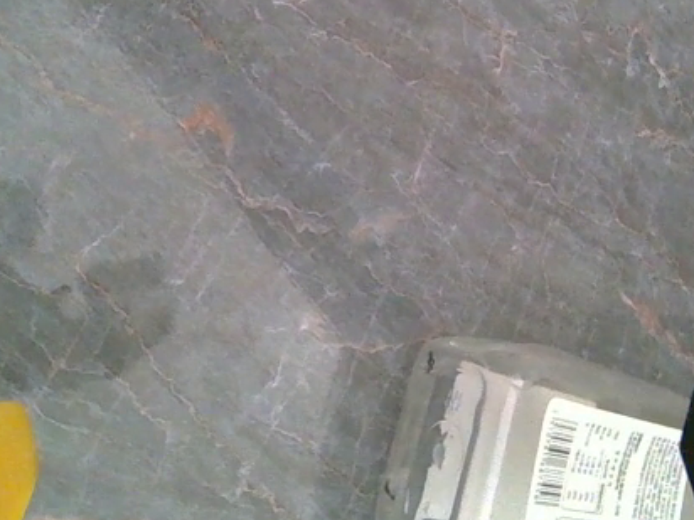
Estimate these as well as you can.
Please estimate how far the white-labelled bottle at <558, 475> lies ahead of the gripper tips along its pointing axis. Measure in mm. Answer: 91 millimeters
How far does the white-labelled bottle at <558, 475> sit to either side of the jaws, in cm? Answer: right 7.0 centimeters
